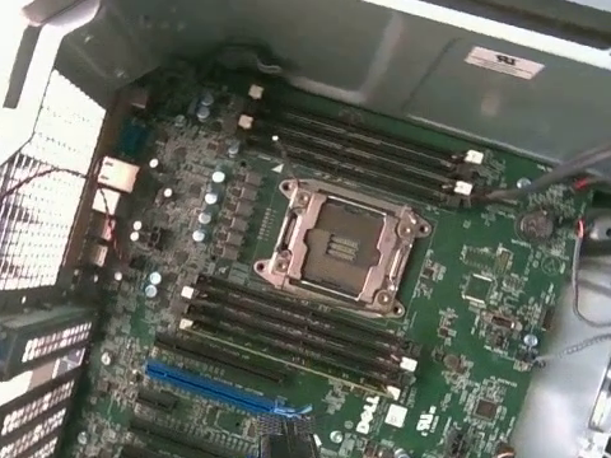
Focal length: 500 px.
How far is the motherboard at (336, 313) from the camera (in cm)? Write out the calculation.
Physical span ≈ 29.2 cm
Edge pixels: (106, 283), (542, 341)
Span in pixels = √((542 - 106)² + (341 - 283)²) = 440 px
Depth = focal length × physical span / span in pixels = 500 × 29.2 / 440 = 33.2 cm
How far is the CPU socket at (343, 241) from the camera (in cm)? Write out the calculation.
Physical span ≈ 7.3 cm
Edge pixels: (328, 299), (357, 193)
Span in pixels = √((357 - 328)² + (299 - 193)²) = 110 px
Depth = focal length × physical span / span in pixels = 500 × 7.3 / 110 = 33.2 cm
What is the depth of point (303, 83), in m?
0.330
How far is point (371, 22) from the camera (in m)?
0.224
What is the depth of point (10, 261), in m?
0.254
